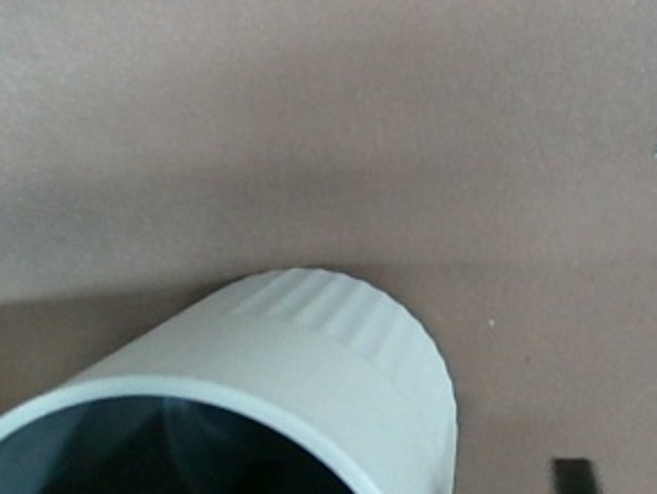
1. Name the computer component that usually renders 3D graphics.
The GPU (graphics card)
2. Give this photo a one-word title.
Ridges
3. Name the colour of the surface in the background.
Brownish grey
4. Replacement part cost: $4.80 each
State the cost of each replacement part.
$4.80
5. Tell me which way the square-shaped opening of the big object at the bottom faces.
The opening is round, not square; it faces the camera.
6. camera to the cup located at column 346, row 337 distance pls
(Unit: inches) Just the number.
7.1
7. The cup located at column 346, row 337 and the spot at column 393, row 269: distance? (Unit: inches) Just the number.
1.8
